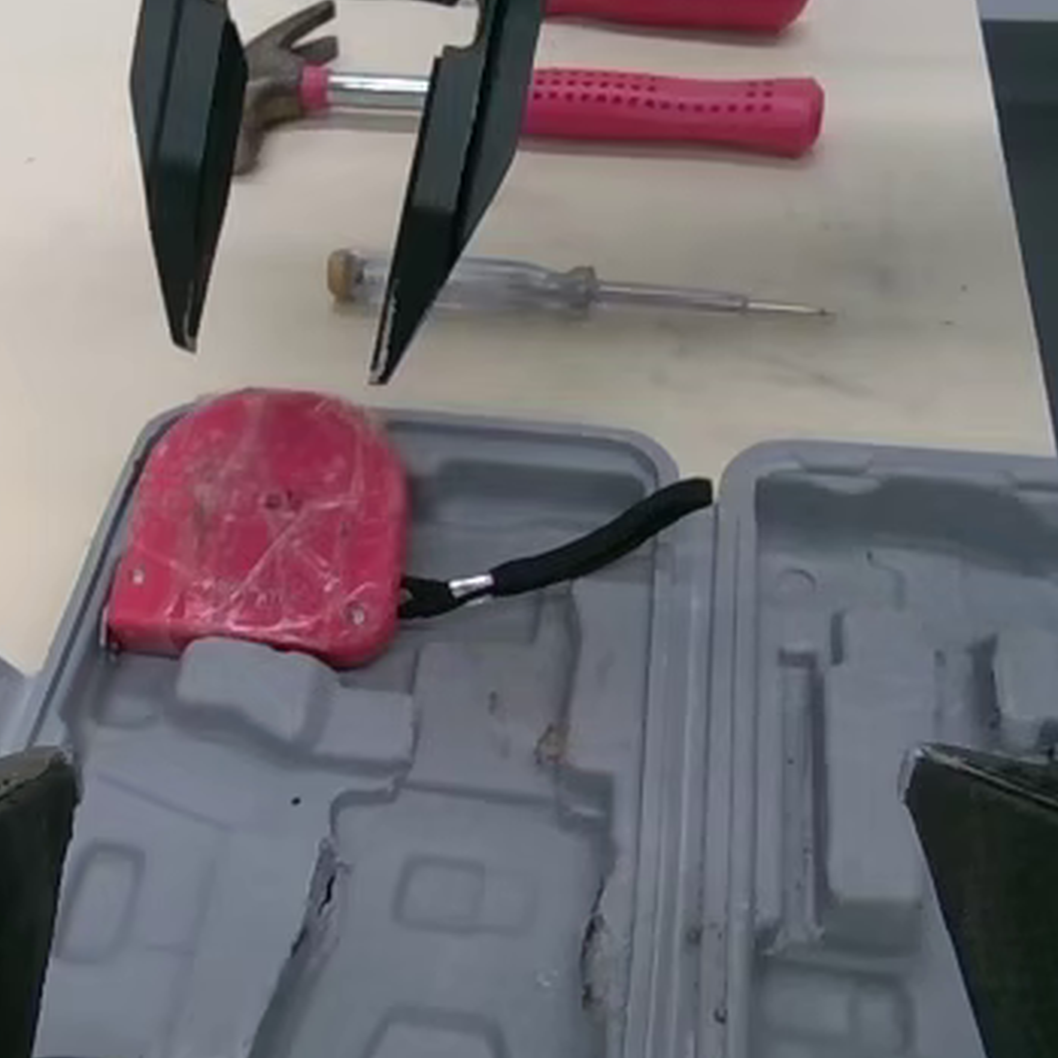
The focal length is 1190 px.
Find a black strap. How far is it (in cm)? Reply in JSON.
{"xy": [571, 556], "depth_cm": 23.9}
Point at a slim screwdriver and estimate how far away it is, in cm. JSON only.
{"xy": [571, 286], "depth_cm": 30.7}
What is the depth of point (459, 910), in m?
0.216
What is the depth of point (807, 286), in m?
0.313
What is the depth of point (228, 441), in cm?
25.3
